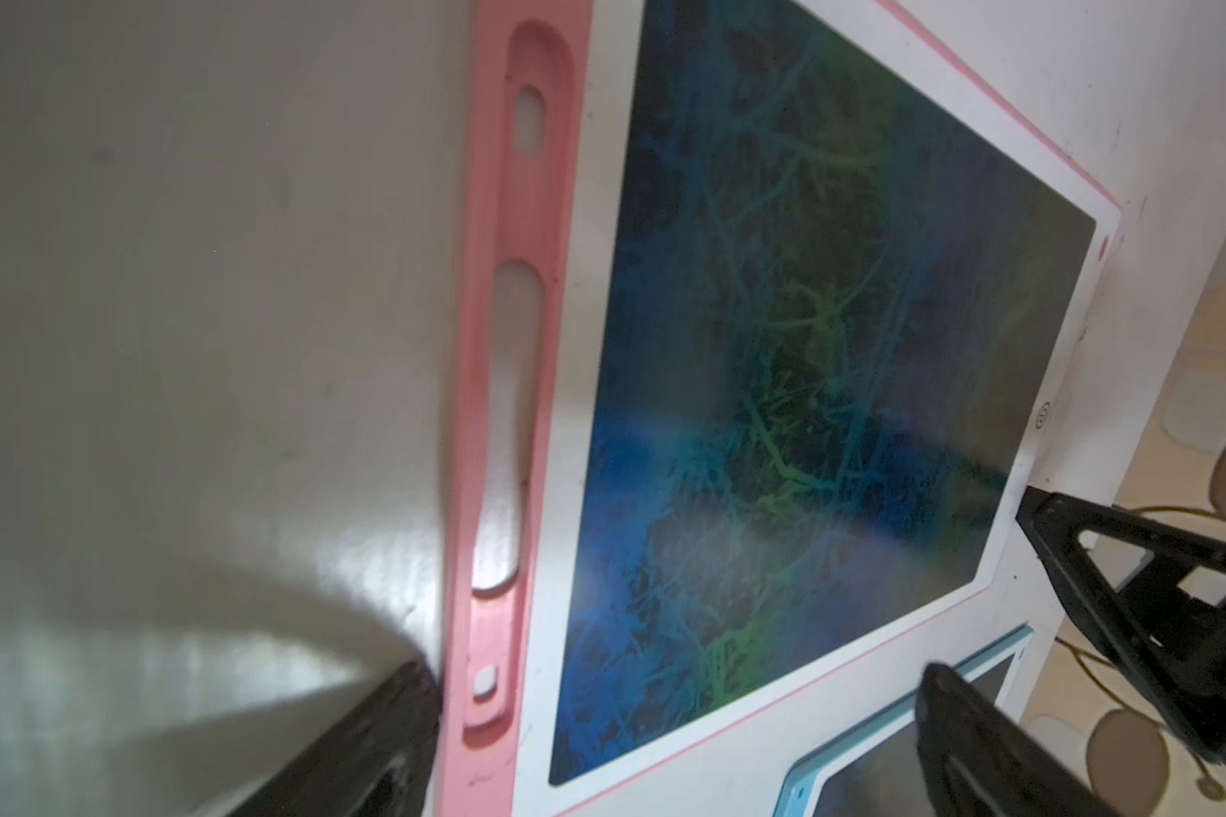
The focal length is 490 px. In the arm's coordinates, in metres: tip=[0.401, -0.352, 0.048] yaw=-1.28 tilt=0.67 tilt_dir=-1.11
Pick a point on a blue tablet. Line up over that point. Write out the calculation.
Blue tablet: pixel (851, 806)
Going straight down, the gripper lands at: (604, 605)
Error right in the image: about 0.129 m
Error up in the image: about -0.186 m
Image right, in the arm's axes = (cos(yaw), sin(yaw)) = (cos(-1.28), sin(-1.28)) = (0.287, -0.958)
Image up, in the arm's axes = (-sin(yaw), cos(yaw)) = (0.958, 0.287)
Move = error right * image right + error up * image up = 0.129 * (0.287, -0.958) + (-0.186) * (0.958, 0.287) = (-0.141, -0.177) m
Target = tip + move = (0.401, -0.352) + (-0.141, -0.177) = (0.260, -0.529) m
Distance to move = sqrt((-0.141)^2 + (-0.177)^2) = 0.226 m
Lined up already (within 0.02 m)? 0.226 >= 0.02, so no
